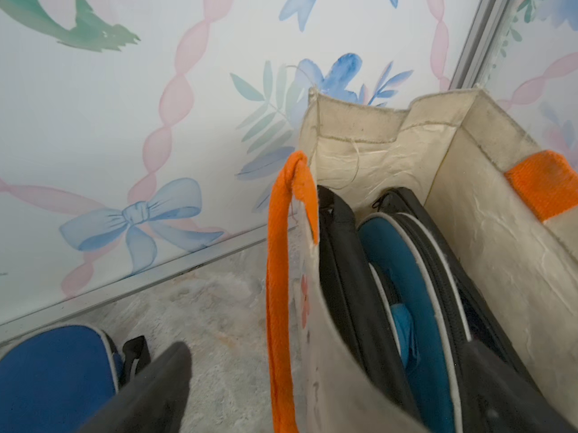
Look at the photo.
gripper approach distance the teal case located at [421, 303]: 0.08 meters
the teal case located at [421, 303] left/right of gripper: right
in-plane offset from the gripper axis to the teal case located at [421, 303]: right: 0.06 meters; down: 0.07 meters
